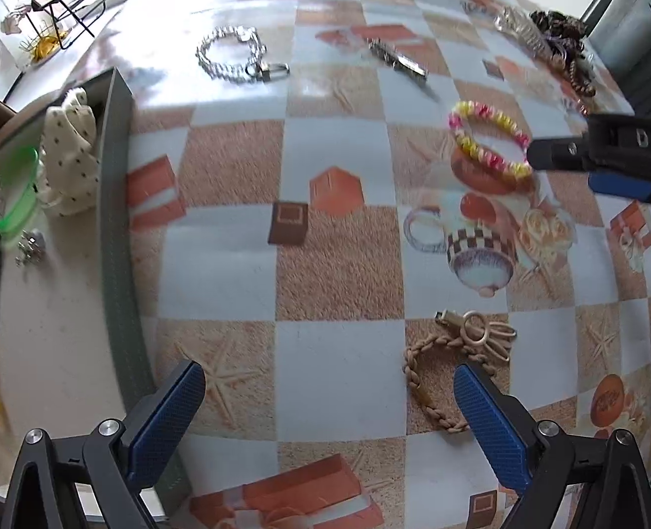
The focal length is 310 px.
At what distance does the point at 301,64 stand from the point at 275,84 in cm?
3.1

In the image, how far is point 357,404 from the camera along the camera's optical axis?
143 millimetres

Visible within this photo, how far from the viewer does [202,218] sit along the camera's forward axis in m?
0.17

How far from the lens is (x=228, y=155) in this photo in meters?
0.18

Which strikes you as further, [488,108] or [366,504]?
[488,108]

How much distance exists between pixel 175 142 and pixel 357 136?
12.2cm

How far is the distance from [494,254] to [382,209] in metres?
0.07

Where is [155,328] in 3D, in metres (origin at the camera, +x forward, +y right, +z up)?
(0.147, -0.093, -0.034)

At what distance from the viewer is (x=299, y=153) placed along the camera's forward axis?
17.9 cm

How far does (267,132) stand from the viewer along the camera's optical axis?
0.598 feet

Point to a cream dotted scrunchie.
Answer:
[69,154]

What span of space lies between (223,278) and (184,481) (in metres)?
0.12

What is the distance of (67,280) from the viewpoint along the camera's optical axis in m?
0.14

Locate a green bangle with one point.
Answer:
(17,194)

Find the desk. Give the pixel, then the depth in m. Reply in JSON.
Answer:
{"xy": [340, 373], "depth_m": 0.147}

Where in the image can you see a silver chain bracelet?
(236, 57)

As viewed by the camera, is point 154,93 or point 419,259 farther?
point 154,93

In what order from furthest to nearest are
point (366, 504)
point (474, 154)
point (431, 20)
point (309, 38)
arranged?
1. point (431, 20)
2. point (309, 38)
3. point (474, 154)
4. point (366, 504)

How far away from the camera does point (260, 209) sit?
168mm

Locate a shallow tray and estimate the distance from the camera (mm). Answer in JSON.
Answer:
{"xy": [119, 214], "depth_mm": 150}

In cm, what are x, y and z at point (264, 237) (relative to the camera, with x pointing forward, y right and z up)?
(16.4, -3.3, 1.5)

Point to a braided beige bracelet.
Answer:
[435, 378]

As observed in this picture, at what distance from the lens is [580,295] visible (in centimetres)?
16.5
